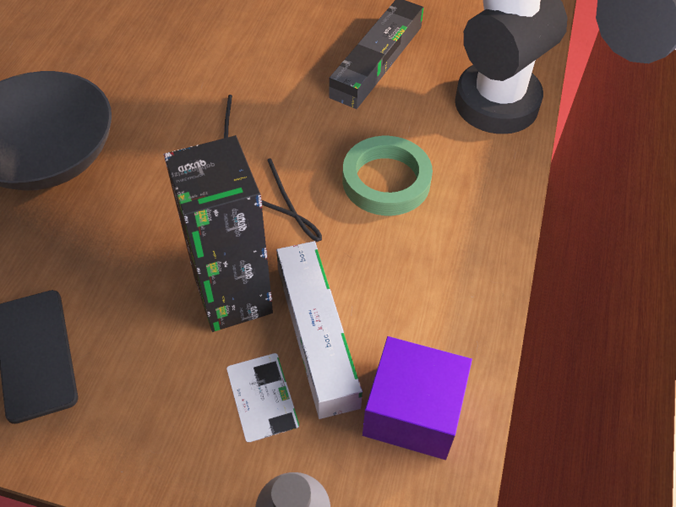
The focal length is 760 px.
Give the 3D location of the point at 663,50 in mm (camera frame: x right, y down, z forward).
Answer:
(295, -184, 690)

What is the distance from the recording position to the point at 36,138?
0.963m

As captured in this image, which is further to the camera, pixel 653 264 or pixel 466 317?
pixel 466 317

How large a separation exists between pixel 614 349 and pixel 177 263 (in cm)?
49.6

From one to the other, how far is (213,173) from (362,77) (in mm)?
382

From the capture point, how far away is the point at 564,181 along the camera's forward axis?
164.1 centimetres

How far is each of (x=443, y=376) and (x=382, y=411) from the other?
0.225ft

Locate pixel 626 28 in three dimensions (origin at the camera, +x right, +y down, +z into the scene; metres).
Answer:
(0.267, -0.208, 0.706)

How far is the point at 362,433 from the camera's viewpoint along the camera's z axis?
2.429 feet

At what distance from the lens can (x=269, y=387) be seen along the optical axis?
773mm

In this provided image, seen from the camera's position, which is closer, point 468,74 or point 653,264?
point 653,264

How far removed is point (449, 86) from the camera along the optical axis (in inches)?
40.78

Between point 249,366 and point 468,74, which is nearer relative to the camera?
point 249,366

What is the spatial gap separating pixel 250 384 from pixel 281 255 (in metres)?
0.141

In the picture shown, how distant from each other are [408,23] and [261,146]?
281mm

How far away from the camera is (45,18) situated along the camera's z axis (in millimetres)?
1106

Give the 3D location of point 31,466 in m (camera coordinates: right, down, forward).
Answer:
(-0.291, 0.202, 0.723)

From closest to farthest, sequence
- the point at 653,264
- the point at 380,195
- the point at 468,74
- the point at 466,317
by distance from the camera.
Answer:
the point at 653,264
the point at 466,317
the point at 380,195
the point at 468,74

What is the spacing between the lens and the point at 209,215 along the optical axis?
65.7cm

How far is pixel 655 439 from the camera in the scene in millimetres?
632

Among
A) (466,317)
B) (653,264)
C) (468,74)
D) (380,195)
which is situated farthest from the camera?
(468,74)

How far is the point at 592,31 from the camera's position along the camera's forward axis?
239.2cm

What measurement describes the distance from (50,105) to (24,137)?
0.172ft
